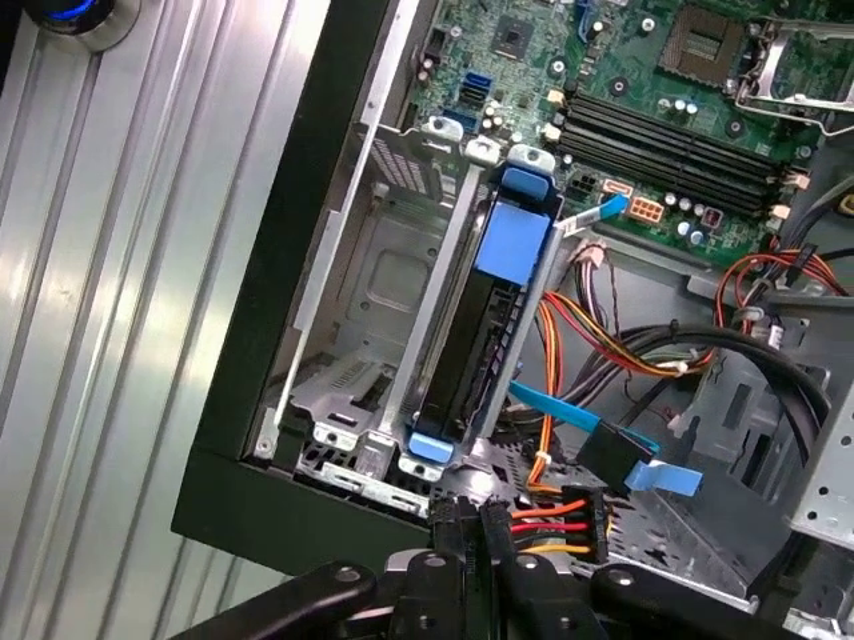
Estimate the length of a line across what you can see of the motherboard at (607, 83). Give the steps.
Actual span: about 24.3 cm
Opposite edges: (430, 32), (817, 145)
Span in the image = sqrt((817 - 430)^2 + (145 - 32)^2) = 403 px
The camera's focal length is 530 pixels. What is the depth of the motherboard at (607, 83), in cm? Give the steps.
Distance from the camera = focal length * actual span / span in the image = 530 * 24.3 / 403 = 32.0 cm
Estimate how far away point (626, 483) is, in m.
0.137
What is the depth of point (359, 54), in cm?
17.6
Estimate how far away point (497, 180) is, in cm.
19.7
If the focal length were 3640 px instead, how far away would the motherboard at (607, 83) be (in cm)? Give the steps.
Distance from the camera = focal length * actual span / span in the image = 3640 * 24.3 / 403 = 219.5 cm
